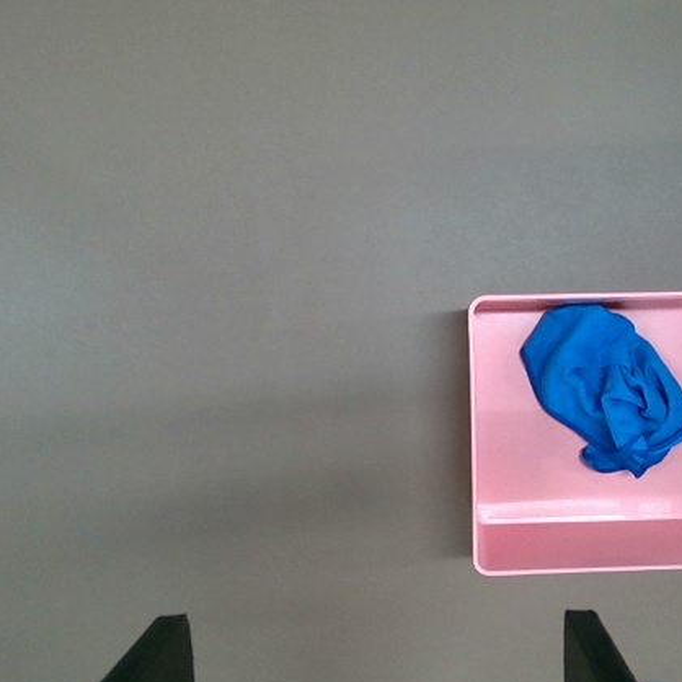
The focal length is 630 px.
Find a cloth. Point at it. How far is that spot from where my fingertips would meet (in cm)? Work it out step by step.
Where the fingertips would meet: at (378, 624), depth: about 16.4 cm
Cloth: at (599, 376), depth: about 58.9 cm
Ahead = object depth - fingertip depth = 58.9 - 16.4 = 42.5 cm
Right of the fingertips: about 17.8 cm
Down from the fingertips: about -7.7 cm
Straight-line distance = sqrt(ahead^2 + right^2 + down^2) = sqrt(42.5^2 + 17.8^2 + (-7.7)^2) = 46.7 cm
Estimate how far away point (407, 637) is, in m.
0.661
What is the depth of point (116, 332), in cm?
61.9
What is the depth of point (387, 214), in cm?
60.1
